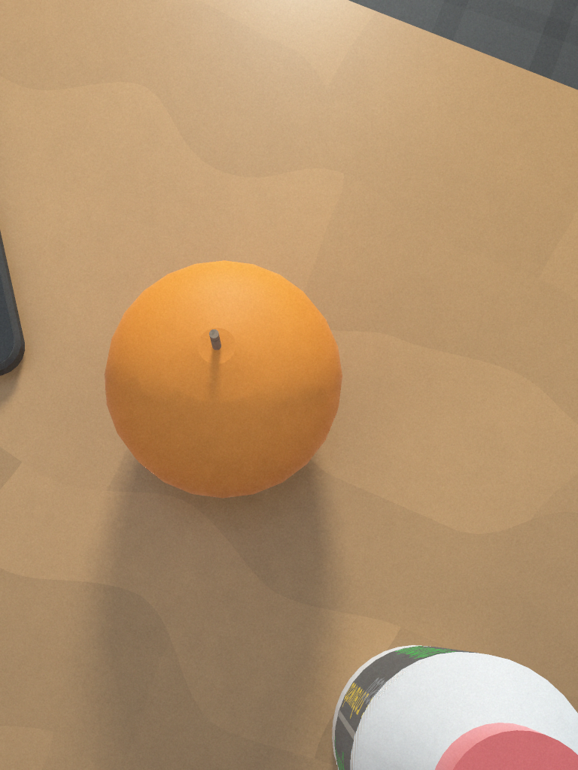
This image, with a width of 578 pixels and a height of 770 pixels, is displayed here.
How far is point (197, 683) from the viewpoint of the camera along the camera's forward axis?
27.6 cm

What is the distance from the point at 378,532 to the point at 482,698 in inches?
4.34

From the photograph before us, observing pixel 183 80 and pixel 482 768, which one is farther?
pixel 183 80

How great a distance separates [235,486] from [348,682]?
7.7cm

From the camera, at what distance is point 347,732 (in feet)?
0.727

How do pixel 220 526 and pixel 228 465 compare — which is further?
pixel 220 526

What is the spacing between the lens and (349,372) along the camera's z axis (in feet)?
0.999

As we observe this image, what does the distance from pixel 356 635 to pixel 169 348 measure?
114 millimetres

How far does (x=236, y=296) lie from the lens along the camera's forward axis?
0.797 feet

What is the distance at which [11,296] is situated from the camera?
0.304 meters

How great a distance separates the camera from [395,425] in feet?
0.983

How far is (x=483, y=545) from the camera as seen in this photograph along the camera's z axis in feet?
0.948

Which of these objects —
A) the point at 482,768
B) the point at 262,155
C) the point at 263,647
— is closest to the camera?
the point at 482,768

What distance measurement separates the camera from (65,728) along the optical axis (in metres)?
0.273

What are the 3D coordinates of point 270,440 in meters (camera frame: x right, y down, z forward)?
(-0.005, 0.015, 0.241)

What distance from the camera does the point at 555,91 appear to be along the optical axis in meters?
0.335

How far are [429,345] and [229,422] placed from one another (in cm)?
10.0

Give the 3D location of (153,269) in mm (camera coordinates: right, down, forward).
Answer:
(-49, -42, 314)

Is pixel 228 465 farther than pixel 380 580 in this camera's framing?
No

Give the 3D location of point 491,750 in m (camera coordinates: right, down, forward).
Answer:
(0.037, 0.066, 0.157)

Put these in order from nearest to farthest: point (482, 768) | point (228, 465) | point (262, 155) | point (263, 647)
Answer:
1. point (482, 768)
2. point (228, 465)
3. point (263, 647)
4. point (262, 155)

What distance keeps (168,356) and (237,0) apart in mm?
181

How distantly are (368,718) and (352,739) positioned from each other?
1.5 centimetres
